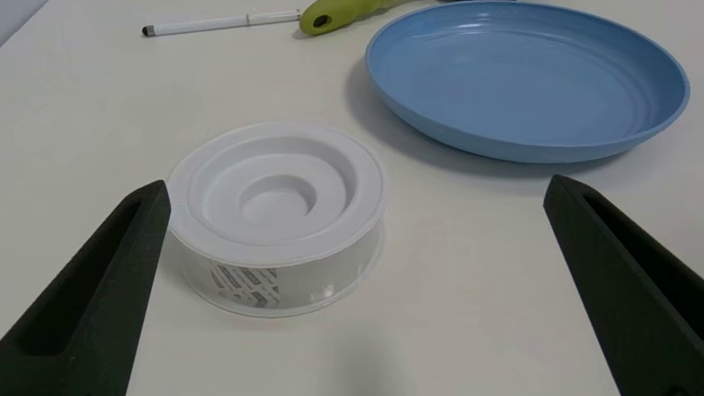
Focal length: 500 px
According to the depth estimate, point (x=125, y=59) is 0.405m from the camera.
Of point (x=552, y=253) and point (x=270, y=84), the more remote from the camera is point (x=270, y=84).
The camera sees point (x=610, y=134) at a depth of 0.308m.
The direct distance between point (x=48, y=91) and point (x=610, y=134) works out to 0.390m.
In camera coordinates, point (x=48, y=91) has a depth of 0.366m.
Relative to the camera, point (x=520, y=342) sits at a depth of 0.206m.
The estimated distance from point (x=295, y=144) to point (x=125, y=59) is 0.230m.
